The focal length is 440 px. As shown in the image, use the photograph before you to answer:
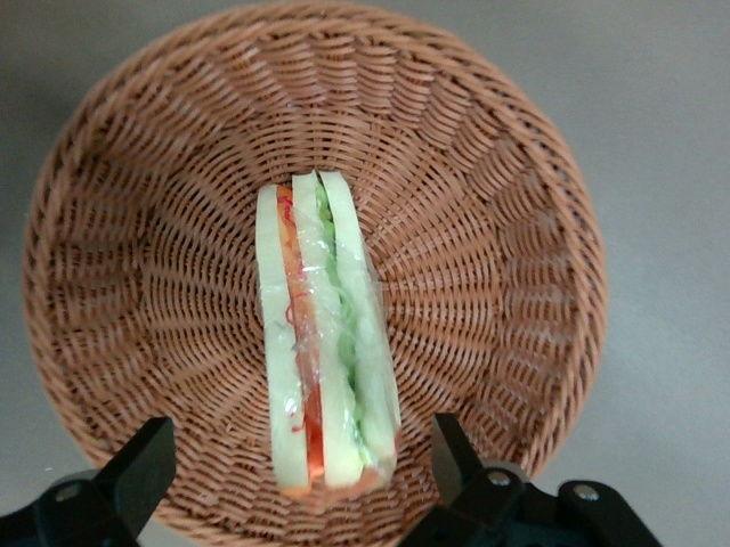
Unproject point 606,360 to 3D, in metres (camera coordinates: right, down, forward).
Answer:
(0.148, 0.050, 0.273)

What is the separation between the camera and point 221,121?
0.237 m

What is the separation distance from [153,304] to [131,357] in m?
0.034

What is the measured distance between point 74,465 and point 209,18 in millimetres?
289

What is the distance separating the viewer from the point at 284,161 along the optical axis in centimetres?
24.6

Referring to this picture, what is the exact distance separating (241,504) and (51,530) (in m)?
0.189

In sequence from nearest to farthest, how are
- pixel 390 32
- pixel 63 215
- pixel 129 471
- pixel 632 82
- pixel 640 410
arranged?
pixel 129 471 → pixel 390 32 → pixel 63 215 → pixel 632 82 → pixel 640 410

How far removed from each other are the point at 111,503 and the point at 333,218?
0.473ft

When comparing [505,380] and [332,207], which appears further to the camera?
[505,380]

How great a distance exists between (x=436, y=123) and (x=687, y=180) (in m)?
0.153

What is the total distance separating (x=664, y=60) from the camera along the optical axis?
0.800 ft

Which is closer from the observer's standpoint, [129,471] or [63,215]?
[129,471]

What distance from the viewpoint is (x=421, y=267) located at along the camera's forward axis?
255mm

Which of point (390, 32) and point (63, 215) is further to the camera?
point (63, 215)

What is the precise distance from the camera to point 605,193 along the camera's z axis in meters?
0.256

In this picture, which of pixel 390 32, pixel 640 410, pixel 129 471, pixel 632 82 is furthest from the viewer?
pixel 640 410

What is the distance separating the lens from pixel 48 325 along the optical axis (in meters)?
0.230

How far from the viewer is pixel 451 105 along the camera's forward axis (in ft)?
0.703

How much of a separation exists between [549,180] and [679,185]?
0.109 metres

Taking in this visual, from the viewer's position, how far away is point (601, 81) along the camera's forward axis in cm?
24.6

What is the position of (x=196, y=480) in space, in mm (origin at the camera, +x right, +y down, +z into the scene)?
(-101, 119, 260)

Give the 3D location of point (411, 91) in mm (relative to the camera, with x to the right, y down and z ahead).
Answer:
(21, -93, 219)

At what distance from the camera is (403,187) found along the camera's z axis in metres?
0.248
